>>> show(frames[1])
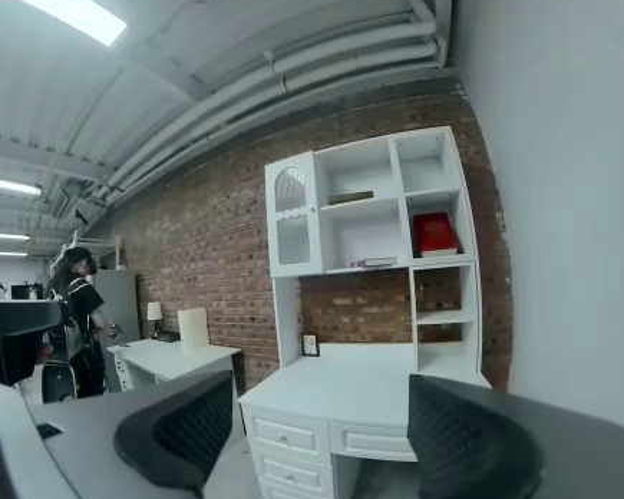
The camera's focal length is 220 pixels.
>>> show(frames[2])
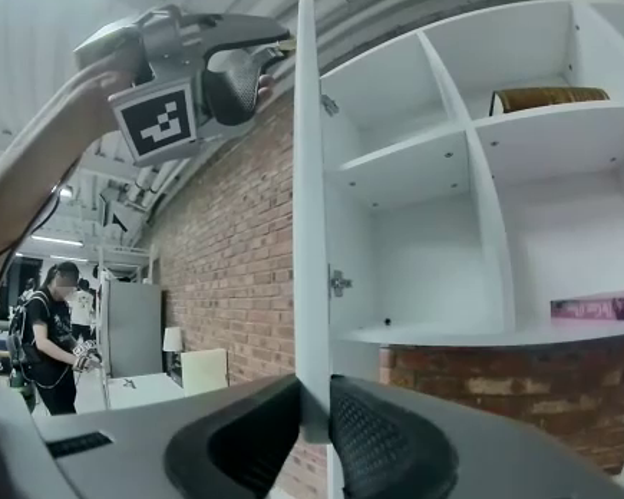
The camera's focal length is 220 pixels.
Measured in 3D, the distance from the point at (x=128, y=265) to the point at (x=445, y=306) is 361 centimetres.
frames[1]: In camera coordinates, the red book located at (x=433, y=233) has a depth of 98 centimetres.
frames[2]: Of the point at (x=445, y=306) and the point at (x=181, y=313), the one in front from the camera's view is the point at (x=445, y=306).
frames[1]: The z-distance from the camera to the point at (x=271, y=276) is 115 centimetres.
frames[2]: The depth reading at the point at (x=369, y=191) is 49 centimetres.
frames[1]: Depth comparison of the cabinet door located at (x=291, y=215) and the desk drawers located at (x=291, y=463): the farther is the cabinet door.
